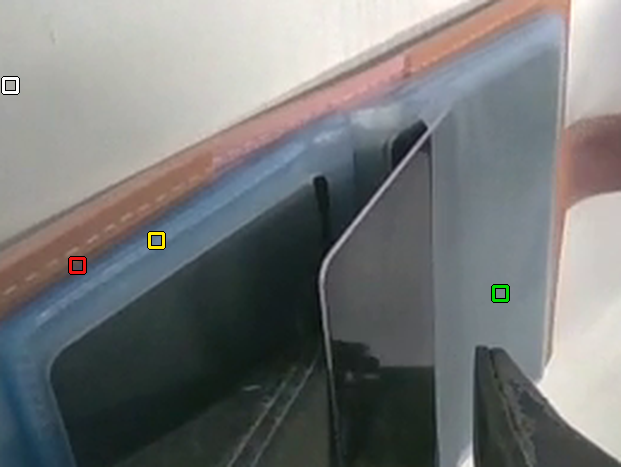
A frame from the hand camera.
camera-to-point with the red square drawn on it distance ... 11.9 cm
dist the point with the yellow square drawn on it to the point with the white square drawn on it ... 2.6 cm
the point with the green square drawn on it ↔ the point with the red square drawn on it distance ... 10.4 cm
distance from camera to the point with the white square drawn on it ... 11.0 cm
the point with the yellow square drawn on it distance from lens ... 12.2 cm
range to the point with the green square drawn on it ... 19.7 cm
